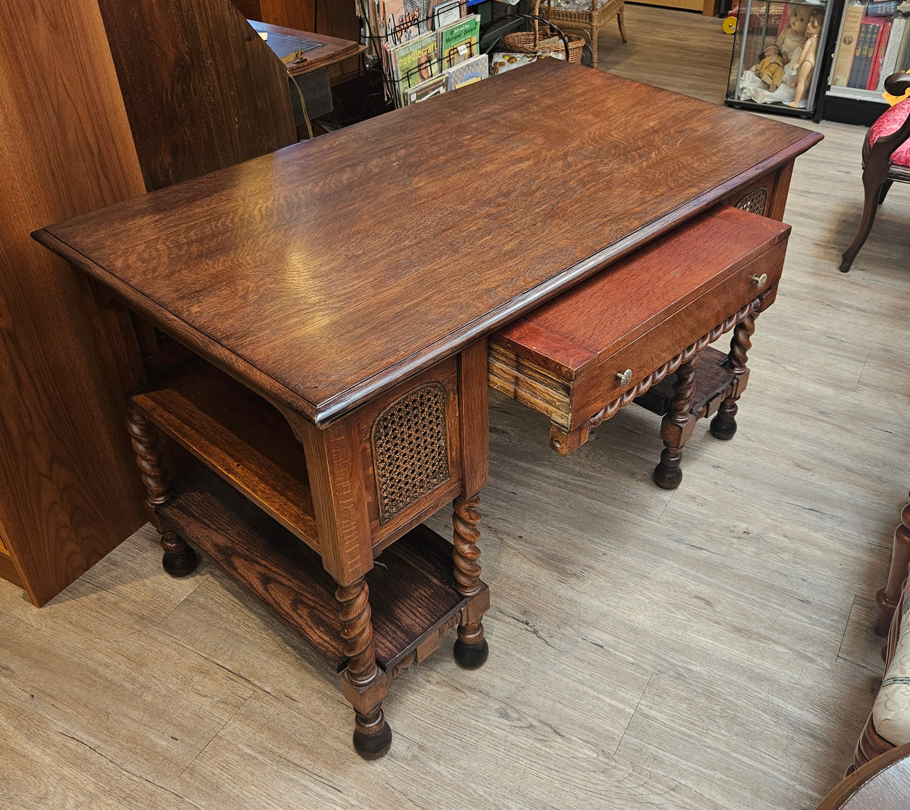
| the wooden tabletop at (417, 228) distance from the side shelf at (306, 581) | 0.8m |
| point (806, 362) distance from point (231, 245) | 1.9m |
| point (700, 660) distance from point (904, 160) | 1.9m |
